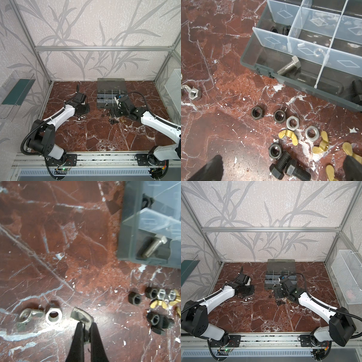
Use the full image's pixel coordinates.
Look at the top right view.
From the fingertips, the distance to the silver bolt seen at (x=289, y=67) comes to 0.178 m.
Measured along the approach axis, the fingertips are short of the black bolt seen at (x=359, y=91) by 0.122 m.
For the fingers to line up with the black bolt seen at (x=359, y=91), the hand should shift 0.135 m right.
